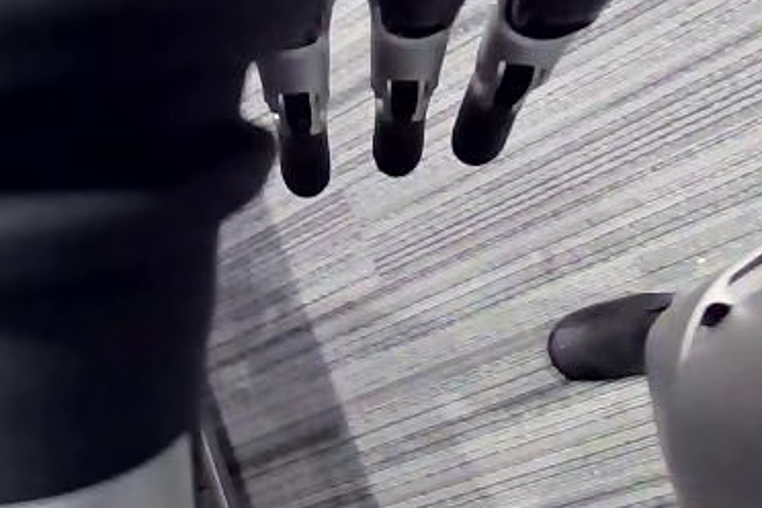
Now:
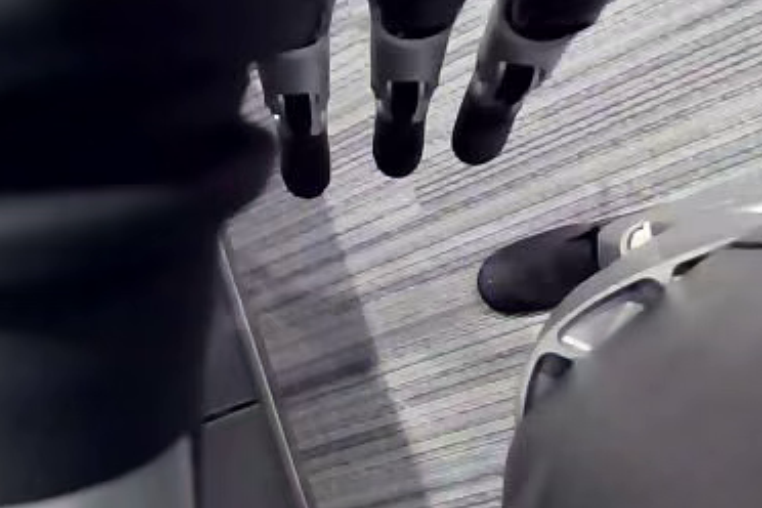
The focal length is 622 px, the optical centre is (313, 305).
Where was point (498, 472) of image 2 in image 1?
out of view
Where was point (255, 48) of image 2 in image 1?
on the gripper
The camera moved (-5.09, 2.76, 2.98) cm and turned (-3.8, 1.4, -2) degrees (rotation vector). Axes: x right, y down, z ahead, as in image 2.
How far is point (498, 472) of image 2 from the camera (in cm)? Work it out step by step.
Same point in image 1: out of view, so can't triangulate
Depth ≈ 59.5 cm
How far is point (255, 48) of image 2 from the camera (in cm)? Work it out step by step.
Same point in image 1: it moves with the camera, so can't triangulate
Depth ≈ 5.8 cm
